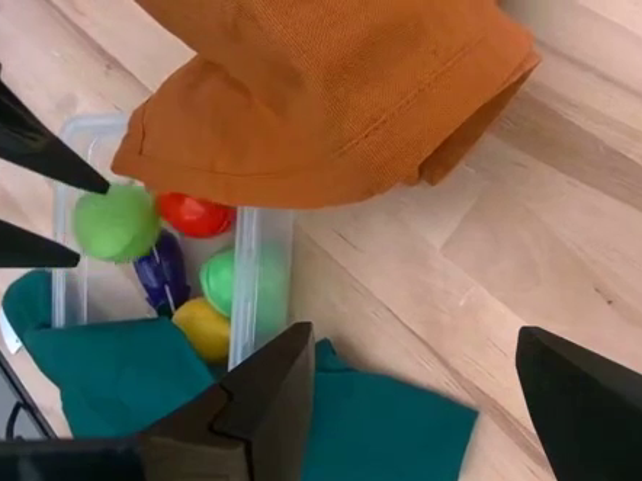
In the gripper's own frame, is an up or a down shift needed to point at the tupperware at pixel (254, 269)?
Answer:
down
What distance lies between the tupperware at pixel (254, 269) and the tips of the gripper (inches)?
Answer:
around 6.3in
